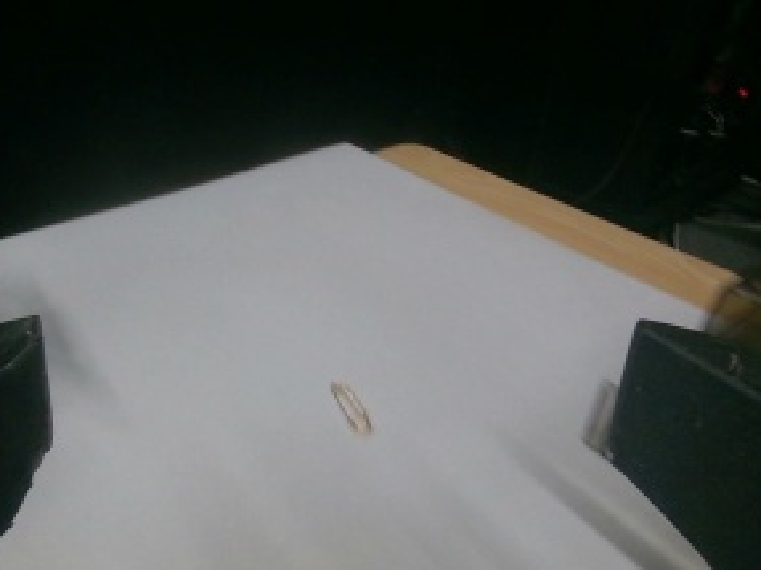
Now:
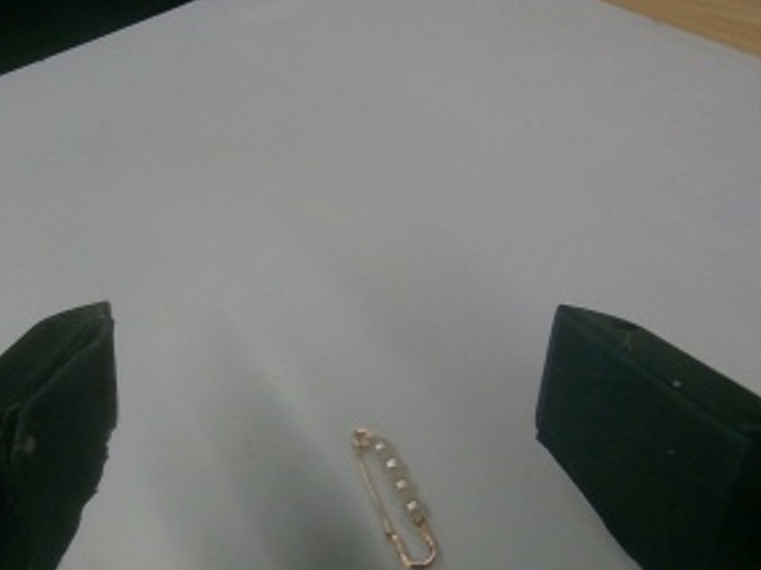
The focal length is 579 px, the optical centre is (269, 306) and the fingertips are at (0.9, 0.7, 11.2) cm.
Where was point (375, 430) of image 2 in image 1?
[346, 382]
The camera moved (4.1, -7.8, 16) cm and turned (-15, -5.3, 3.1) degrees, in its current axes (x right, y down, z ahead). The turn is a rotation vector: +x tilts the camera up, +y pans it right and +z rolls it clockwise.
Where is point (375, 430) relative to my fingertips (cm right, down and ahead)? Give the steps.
Same point in image 1: (346, 382)
Lens distortion: small
With the camera's turn undone = (346, 382) rotated by (15, 5.3, -3.1) degrees = (402, 224)
Shift in y = 224 - 430 = -206 px
Pixels from centre = 224 - 306 = -82 px
Depth = (focal length * move down - pixels from centre * move ahead) / shift = (579 * (-7.8) - (-82) * 16) / (-206) = (-4516.2 - (-1312)) / (-206) = -3204.2 / (-206) = 15.6 cm
Right of the camera = (x - centre x) * depth / focal length = (375 - 269) * 15.6 / 579 = 2.9 cm
Down from the camera = (y - centre y) * depth / focal length = (430 - 306) * 15.6 / 579 = 3.3 cm
Offset = (right, down, depth) - fingertips = (2.9, 3.3, 15.6) - (0.9, 0.7, 11.2) = (2.0, 2.6, 4.4) cm
If I closed now, would that point be between the fingertips? no
